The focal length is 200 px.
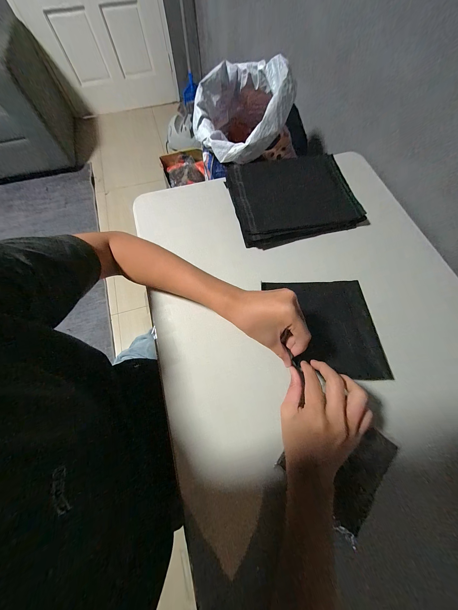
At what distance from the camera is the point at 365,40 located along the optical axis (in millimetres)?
512

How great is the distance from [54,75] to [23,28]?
0.709 ft

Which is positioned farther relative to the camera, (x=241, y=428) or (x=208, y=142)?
(x=208, y=142)

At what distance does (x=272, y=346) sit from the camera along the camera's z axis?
292 mm

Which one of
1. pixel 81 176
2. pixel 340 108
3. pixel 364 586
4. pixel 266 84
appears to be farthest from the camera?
pixel 81 176

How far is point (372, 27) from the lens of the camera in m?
0.49

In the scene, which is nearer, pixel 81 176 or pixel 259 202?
pixel 259 202

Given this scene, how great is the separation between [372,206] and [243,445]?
0.55 m

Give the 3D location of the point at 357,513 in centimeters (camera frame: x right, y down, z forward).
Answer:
(16.3, 26.5, 24.9)

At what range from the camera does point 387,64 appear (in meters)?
0.52

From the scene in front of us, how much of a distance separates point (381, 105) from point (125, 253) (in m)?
0.83

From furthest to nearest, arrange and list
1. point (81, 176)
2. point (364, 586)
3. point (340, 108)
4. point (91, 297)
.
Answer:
point (81, 176) > point (91, 297) > point (340, 108) > point (364, 586)

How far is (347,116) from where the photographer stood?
2.091 feet

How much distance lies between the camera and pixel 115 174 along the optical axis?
1.55 m

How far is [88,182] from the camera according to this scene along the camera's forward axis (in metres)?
1.45

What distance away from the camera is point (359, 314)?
36.5cm

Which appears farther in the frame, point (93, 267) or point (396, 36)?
point (396, 36)

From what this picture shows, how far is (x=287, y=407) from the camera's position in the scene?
273 millimetres

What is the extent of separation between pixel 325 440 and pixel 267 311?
6.25 inches

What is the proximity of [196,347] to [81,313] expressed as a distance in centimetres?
109.5

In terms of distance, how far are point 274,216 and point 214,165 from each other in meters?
0.27

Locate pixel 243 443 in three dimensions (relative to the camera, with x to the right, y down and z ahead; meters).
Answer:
(0.022, 0.201, 0.284)

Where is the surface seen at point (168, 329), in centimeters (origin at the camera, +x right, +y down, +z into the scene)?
(-10.6, 4.3, 34.4)
